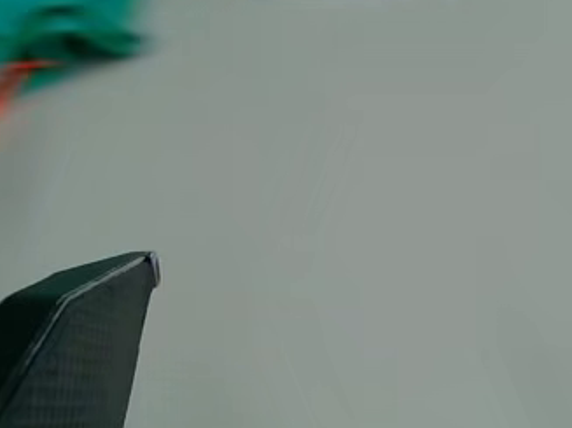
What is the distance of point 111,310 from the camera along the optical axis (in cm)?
8.9

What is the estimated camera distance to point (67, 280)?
85 millimetres

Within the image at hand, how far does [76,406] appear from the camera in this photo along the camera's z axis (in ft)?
0.253

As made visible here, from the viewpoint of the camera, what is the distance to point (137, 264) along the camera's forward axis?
0.328 ft

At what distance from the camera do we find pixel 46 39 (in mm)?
484

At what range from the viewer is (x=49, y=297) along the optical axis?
0.077 m
